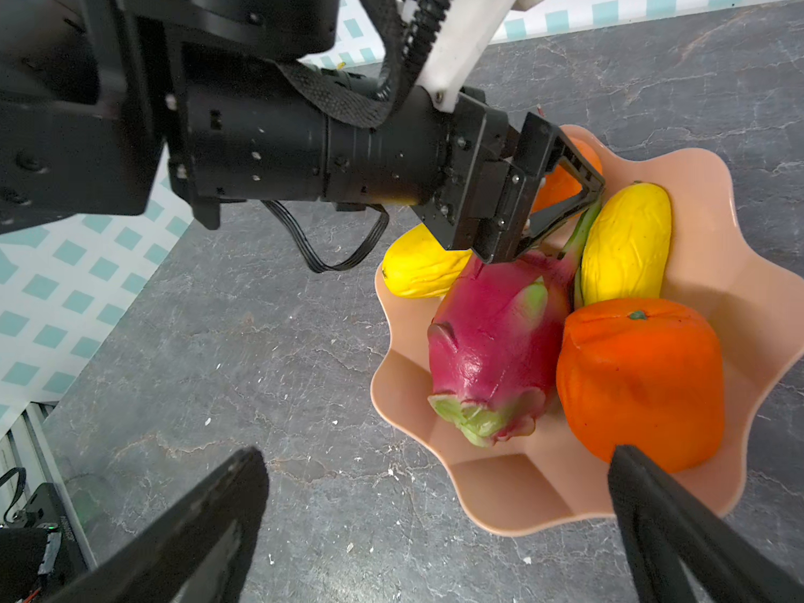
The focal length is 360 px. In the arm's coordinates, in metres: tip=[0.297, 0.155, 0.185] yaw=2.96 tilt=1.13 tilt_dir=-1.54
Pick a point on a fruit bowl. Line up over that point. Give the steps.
Fruit bowl: at (530, 483)
Going straight down, the gripper lands at: (528, 503)
Offset right in the picture ≈ 0.000 m
Offset up in the picture ≈ 0.010 m
Picture right, in the arm's axes = (cos(yaw), sin(yaw)) = (cos(2.96), sin(2.96)) = (-0.984, 0.181)
Picture up, in the arm's axes = (-sin(yaw), cos(yaw)) = (-0.181, -0.984)
Move = offset right × picture right + offset up × picture up = 0.000 × (-0.984, 0.181) + 0.010 × (-0.181, -0.984) = (-0.002, -0.010) m
New position = tip + move = (0.297, 0.155) + (-0.002, -0.010) = (0.295, 0.145) m
Length of the move = √((-0.002)² + (-0.010)²) = 0.010 m
Lined up to begin with (within 0.02 m)? 0.010 < 0.02, so yes
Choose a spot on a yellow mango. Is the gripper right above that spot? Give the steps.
Yellow mango: at (630, 235)
Going straight down, the gripper lands at: (528, 503)
Offset right in the picture ≈ 0.085 m
Offset up in the picture ≈ 0.128 m
Picture right, in the arm's axes = (cos(yaw), sin(yaw)) = (cos(2.96), sin(2.96)) = (-0.984, 0.181)
Picture up, in the arm's axes = (-sin(yaw), cos(yaw)) = (-0.181, -0.984)
Move = offset right × picture right + offset up × picture up = 0.085 × (-0.984, 0.181) + 0.128 × (-0.181, -0.984) = (-0.107, -0.111) m
New position = tip + move = (0.297, 0.155) + (-0.107, -0.111) = (0.190, 0.044) m
Length of the move = √((-0.107)² + (-0.111)²) = 0.154 m
Lined up (within 0.02 m)? 0.154 ≥ 0.02, so no
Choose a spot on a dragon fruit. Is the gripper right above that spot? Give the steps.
Dragon fruit: at (498, 322)
Going straight down, the gripper lands at: (528, 503)
Offset right in the picture ≈ 0.004 m
Offset up in the picture ≈ 0.077 m
Picture right, in the arm's axes = (cos(yaw), sin(yaw)) = (cos(2.96), sin(2.96)) = (-0.984, 0.181)
Picture up, in the arm's axes = (-sin(yaw), cos(yaw)) = (-0.181, -0.984)
Move = offset right × picture right + offset up × picture up = 0.004 × (-0.984, 0.181) + 0.077 × (-0.181, -0.984) = (-0.018, -0.075) m
New position = tip + move = (0.297, 0.155) + (-0.018, -0.075) = (0.279, 0.080) m
Length of the move = √((-0.018)² + (-0.075)²) = 0.077 m
Lined up (within 0.02 m)? 0.077 ≥ 0.02, so no
